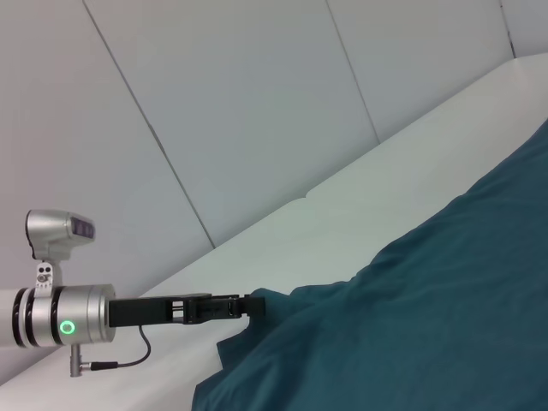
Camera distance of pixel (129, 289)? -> 0.836 metres
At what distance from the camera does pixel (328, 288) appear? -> 0.580 metres
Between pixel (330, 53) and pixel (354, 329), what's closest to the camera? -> pixel (354, 329)
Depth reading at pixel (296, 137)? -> 0.937 metres
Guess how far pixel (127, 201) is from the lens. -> 0.814 metres
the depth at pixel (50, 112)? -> 0.746 metres
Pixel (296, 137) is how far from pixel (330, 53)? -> 0.166 metres
